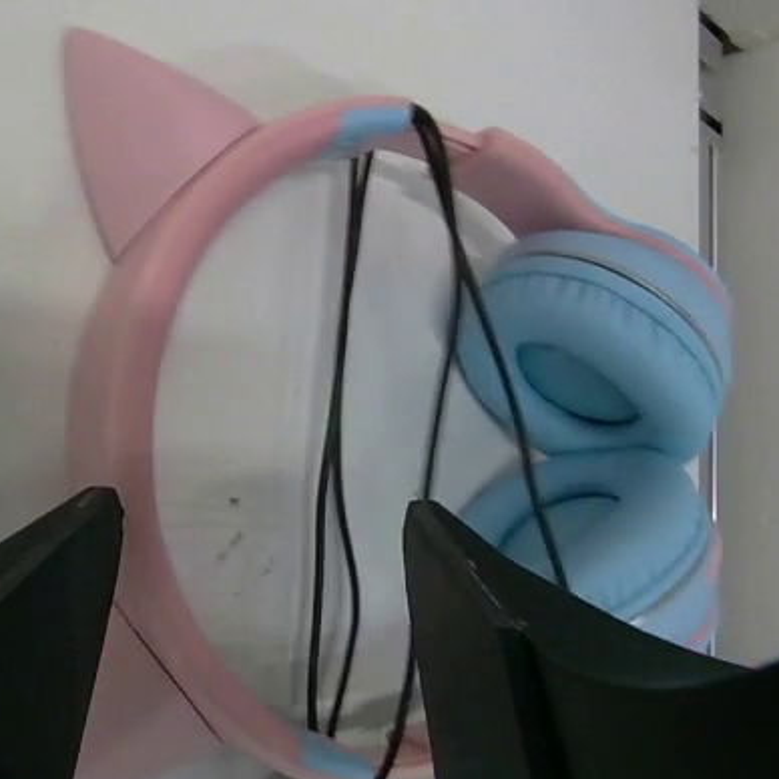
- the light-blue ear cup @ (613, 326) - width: 6.3 centimetres
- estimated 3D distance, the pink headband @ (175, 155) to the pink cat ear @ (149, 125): 0.9 centimetres
